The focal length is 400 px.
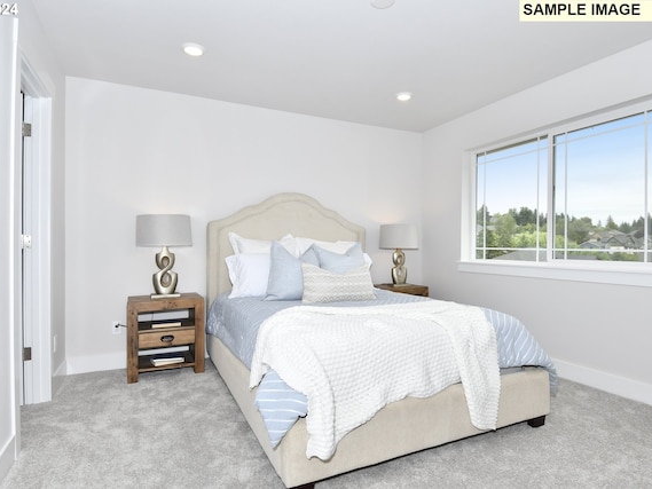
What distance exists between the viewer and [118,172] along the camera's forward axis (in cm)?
349

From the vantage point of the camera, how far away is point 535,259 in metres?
3.63

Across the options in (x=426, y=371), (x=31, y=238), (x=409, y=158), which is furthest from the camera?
(x=409, y=158)

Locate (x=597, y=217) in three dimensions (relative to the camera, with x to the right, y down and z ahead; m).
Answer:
(2.13, -0.22, 3.14)

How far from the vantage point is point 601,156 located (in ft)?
10.3

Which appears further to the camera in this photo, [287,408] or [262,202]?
[262,202]

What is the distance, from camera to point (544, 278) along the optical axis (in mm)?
3368

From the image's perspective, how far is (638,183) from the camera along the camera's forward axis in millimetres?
2890

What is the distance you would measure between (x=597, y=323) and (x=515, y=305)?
72cm

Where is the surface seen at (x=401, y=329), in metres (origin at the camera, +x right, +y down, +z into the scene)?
(0.37, 0.42, 1.99)

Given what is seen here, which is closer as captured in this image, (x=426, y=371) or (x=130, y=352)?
(x=426, y=371)

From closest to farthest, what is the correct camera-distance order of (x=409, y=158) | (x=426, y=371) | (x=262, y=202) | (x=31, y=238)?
1. (x=426, y=371)
2. (x=31, y=238)
3. (x=262, y=202)
4. (x=409, y=158)

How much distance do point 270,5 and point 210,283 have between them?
2310 mm

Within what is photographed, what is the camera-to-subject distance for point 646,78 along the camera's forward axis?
8.81 ft

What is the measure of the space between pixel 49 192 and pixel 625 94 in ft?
13.2

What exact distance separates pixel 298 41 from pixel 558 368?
10.5ft

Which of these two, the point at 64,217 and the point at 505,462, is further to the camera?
the point at 64,217

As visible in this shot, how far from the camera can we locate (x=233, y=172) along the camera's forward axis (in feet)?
12.8

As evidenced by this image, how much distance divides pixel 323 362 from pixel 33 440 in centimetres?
171

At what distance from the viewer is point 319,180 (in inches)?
170

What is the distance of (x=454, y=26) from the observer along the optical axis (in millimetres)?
2509

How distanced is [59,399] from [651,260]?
4204mm

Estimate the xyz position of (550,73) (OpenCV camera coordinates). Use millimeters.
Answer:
(1776, -1350, 3165)
